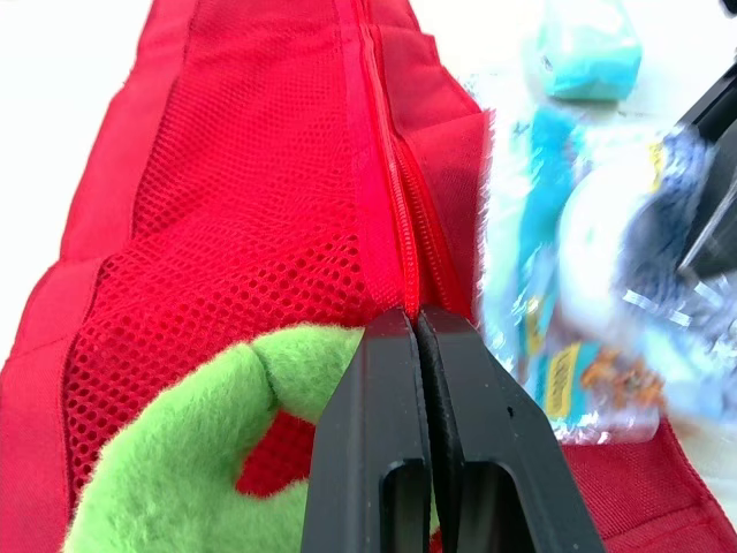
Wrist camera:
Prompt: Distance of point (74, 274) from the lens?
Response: 14.9 centimeters

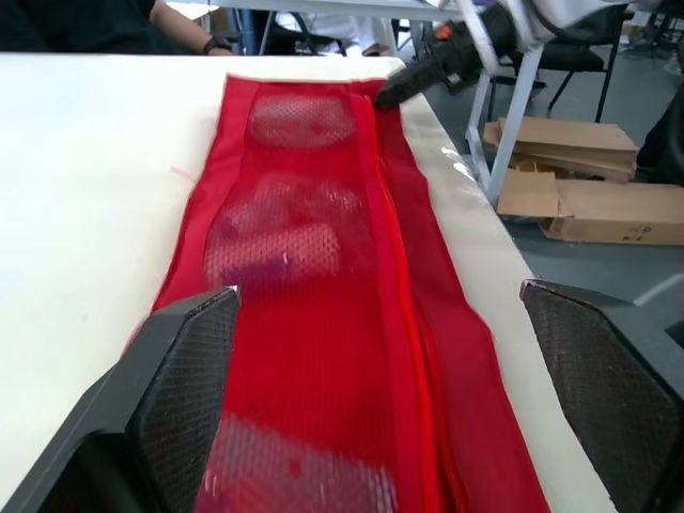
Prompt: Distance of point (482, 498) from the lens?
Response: 15.5 centimeters

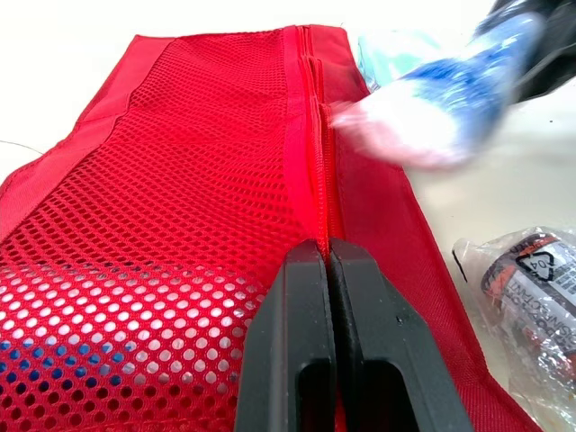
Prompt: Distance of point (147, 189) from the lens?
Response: 13.5 centimeters

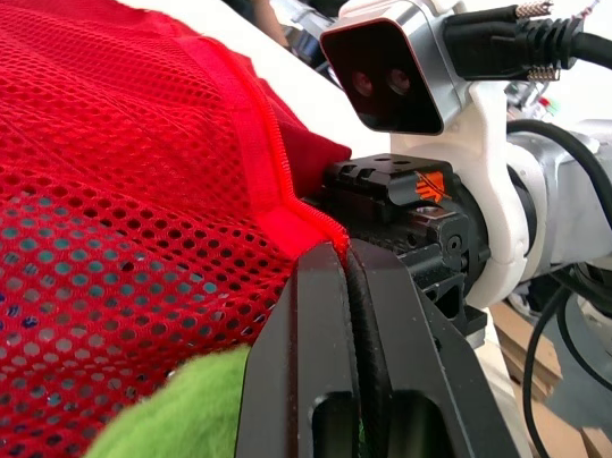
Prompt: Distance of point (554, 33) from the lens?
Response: 10.1 centimeters

